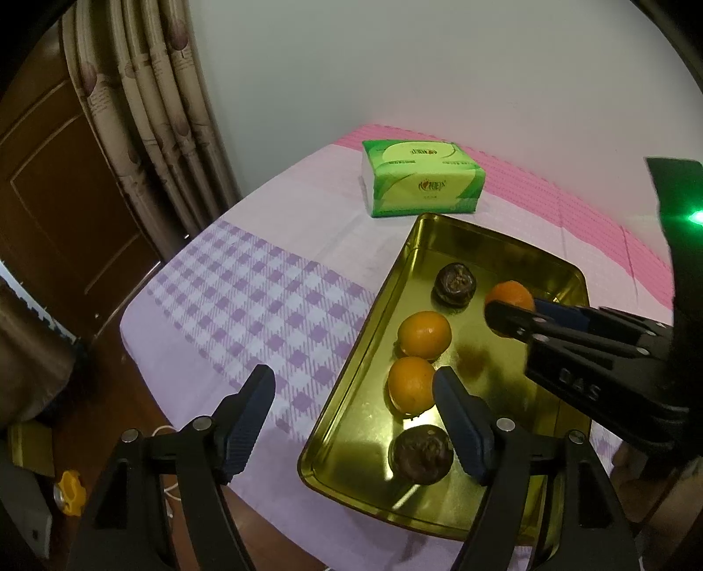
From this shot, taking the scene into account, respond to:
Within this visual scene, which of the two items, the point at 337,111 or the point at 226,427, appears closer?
the point at 226,427

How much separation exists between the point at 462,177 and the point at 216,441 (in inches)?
12.29

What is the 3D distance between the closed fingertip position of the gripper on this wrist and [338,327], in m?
0.093

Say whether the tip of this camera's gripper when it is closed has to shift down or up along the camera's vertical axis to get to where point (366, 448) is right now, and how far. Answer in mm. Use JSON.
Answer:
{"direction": "down", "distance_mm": 70}

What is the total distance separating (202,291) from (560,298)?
1.225ft

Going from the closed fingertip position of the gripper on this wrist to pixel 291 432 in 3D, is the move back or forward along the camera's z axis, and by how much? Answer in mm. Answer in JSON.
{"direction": "forward", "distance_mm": 45}

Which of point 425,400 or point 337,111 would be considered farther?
point 337,111

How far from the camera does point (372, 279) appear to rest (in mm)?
249

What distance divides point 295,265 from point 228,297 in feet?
0.248

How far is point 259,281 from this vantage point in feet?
0.842

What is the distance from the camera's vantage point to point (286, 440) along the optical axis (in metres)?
0.172

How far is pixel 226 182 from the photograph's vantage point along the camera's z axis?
3.096ft

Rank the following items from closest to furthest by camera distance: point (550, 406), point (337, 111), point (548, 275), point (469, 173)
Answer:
point (550, 406) → point (548, 275) → point (469, 173) → point (337, 111)

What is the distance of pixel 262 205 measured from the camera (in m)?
0.332

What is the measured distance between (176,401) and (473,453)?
0.755 feet

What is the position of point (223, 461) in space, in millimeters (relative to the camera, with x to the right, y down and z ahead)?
(-37, 47, 61)

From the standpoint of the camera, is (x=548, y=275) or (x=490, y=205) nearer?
(x=548, y=275)

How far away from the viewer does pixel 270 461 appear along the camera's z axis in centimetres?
16.2

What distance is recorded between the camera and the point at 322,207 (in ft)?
1.047

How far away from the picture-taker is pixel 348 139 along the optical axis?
0.447 meters

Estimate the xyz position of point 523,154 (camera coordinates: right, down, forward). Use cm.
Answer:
(31.0, -25.8, 36.8)

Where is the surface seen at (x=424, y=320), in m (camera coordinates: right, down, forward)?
(0.050, 0.017, 0.186)

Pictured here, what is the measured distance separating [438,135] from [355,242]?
1.158ft

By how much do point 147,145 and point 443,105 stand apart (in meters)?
0.870

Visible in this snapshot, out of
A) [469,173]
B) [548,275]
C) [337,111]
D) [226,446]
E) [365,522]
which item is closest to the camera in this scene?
[226,446]

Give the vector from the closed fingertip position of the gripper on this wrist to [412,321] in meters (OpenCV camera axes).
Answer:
(0.043, -0.017, 0.057)

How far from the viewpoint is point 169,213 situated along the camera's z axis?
0.826 m
